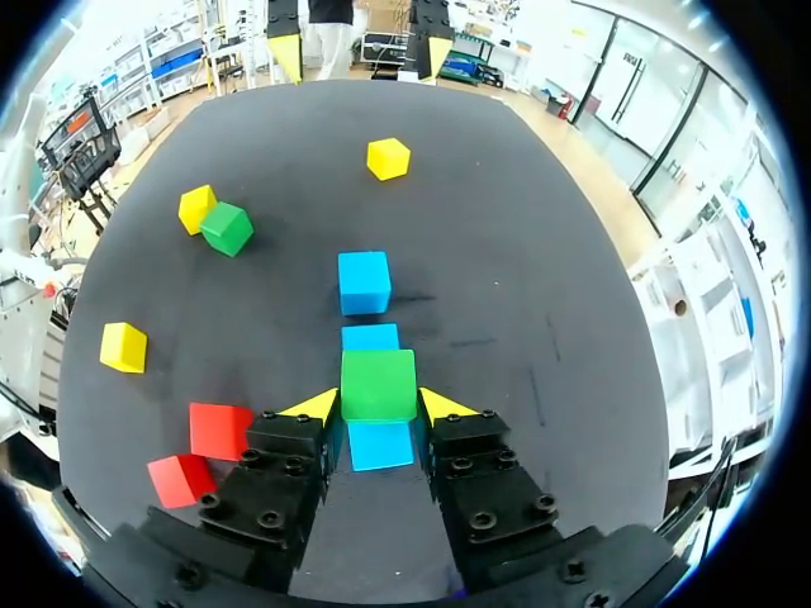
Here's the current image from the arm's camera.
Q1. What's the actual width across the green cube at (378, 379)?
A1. 0.030 m wide.

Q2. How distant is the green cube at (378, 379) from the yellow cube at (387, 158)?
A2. About 0.205 m apart.

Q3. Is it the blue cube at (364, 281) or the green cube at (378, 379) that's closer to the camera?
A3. The nearer one is the green cube.

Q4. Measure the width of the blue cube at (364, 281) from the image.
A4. It's about 0.031 m across.

